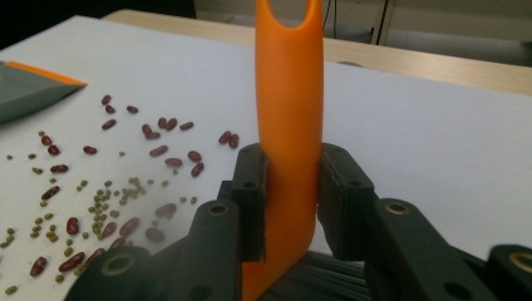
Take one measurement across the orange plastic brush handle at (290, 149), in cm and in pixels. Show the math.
Physical size: about 1.9 cm
Edge pixels: (262, 148), (320, 151)
Size in the image = sqrt((320 - 262)^2 + (151 - 148)^2) = 58 px
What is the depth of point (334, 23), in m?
1.304
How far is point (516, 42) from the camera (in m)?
1.256
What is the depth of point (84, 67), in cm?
39.8
